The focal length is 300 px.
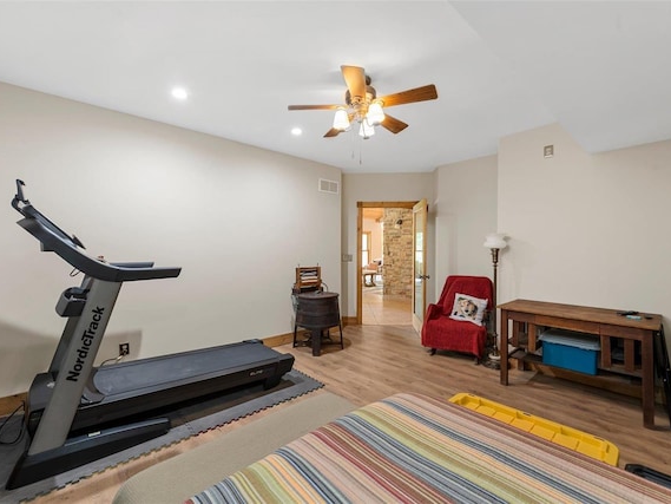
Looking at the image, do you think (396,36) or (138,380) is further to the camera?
(138,380)

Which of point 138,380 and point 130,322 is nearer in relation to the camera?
point 138,380

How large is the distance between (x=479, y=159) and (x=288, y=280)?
127 inches

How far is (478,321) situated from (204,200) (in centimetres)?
361

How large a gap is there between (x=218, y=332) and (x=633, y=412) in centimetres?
399

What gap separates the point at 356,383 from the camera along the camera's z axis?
10.0ft

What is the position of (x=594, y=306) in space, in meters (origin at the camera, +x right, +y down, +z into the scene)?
(2.49, 0.52, 3.01)

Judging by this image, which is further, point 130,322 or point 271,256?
point 271,256

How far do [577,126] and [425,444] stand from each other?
2.62m

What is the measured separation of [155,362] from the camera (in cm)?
277

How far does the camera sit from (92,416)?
1.98m

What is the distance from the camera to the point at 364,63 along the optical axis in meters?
2.15

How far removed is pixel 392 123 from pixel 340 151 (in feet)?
5.67

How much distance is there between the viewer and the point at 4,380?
2337 millimetres

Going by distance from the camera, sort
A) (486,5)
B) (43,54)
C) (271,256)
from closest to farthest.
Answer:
(486,5), (43,54), (271,256)

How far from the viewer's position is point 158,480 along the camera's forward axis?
1174 mm

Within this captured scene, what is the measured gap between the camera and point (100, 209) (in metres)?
2.81

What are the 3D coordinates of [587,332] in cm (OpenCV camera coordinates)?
(213, 68, 265)

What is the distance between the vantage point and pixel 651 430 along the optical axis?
7.61ft

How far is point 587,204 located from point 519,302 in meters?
1.15

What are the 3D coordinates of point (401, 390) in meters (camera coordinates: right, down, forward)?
(0.62, 1.31, 2.92)

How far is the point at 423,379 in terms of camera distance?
316cm

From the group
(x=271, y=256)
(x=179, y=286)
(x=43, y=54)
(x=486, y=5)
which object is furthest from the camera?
(x=271, y=256)
